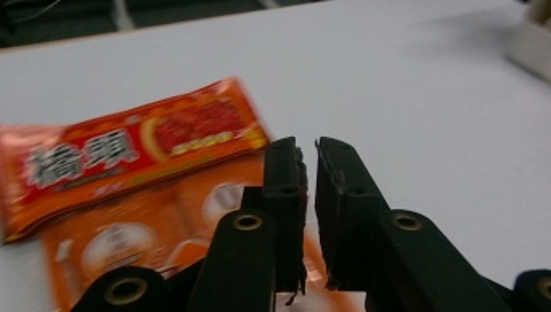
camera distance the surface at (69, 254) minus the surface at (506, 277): -4.2 cm
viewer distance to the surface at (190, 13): 175.4 cm
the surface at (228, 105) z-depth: 29.5 cm
